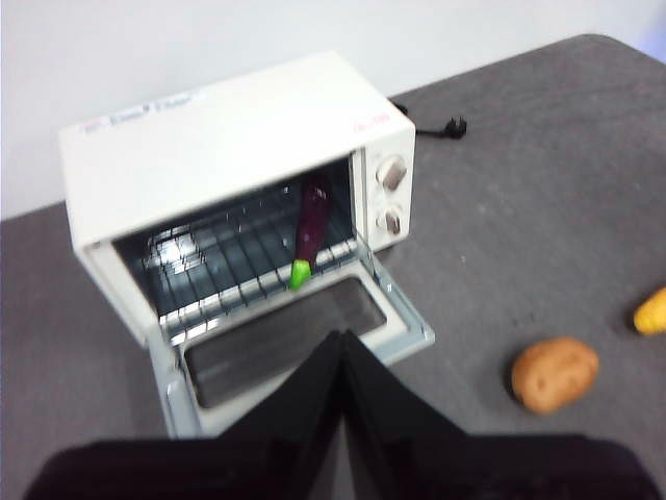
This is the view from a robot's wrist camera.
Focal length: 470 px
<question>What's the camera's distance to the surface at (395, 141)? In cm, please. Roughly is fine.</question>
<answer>51 centimetres</answer>
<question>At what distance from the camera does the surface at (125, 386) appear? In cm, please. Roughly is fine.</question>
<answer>55 centimetres</answer>
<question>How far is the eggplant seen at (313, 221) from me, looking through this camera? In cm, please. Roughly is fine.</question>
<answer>55 centimetres</answer>
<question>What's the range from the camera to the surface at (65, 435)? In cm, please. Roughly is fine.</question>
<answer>52 centimetres</answer>
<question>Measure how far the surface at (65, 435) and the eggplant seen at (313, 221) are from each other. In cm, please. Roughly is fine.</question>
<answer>36 centimetres</answer>
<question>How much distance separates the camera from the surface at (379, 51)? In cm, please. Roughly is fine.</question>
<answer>86 centimetres</answer>
